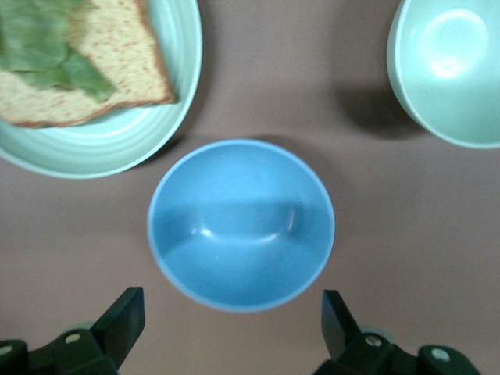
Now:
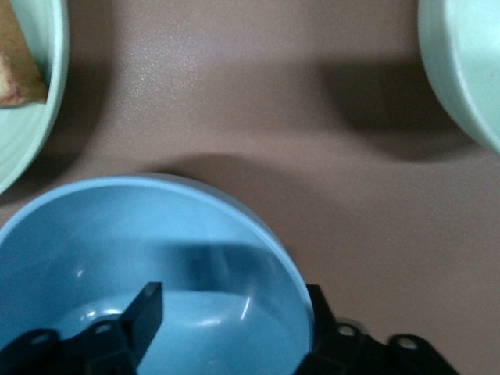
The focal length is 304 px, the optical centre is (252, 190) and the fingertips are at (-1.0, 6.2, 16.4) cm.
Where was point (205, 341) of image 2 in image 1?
[260, 252]
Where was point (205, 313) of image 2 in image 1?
[260, 237]
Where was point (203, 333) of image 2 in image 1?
[260, 248]
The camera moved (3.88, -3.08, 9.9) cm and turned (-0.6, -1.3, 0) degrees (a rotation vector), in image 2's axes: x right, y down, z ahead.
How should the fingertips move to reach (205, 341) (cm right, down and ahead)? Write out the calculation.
Same point in image 1: (260, 252)
Lens distortion: small
With the camera's turn undone = (260, 252) rotated by (0.6, 1.3, 0) degrees = (267, 249)
Parallax in y = 249 − 341 = -92 px
Pixels from centre = 249 − 190 = 59 px
Depth = (focal length × move down − pixels from centre × move ahead) / parallax = (304 × (-3.08) − 59 × 9.9) / (-92) = (-936.32 − 584.1) / (-92) = -1520.42 / (-92) = 16.5 cm
Right of the camera = (x − centre x) × depth / focal length = (205 − 252) × 16.5 / 304 = -2.6 cm
Down from the camera = (y − centre y) × depth / focal length = (341 − 190) × 16.5 / 304 = 8.2 cm
Offset = (right, down, depth) − fingertips = (-2.6, 8.2, 16.5) − (-1.0, 6.2, 16.4) = (-1.6, 2.0, 0.1) cm
Would closing now pinch that exact spot? no
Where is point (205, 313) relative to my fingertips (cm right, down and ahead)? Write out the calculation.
Same point in image 1: (260, 237)
Lens distortion: small
With the camera's turn undone = (260, 237) rotated by (0.6, 1.3, 0) degrees = (267, 234)
Parallax in y = 234 − 313 = -79 px
Pixels from centre = 234 − 190 = 44 px
Depth = (focal length × move down − pixels from centre × move ahead) / parallax = (304 × (-3.08) − 44 × 9.9) / (-79) = (-936.32 − 435.6) / (-79) = -1371.92 / (-79) = 17.4 cm
Right of the camera = (x − centre x) × depth / focal length = (205 − 252) × 17.4 / 304 = -2.7 cm
Down from the camera = (y − centre y) × depth / focal length = (313 − 190) × 17.4 / 304 = 7.0 cm
Offset = (right, down, depth) − fingertips = (-2.7, 7.0, 17.4) − (-1.0, 6.2, 16.4) = (-1.7, 0.8, 1.0) cm
Would closing now pinch that exact spot? maybe
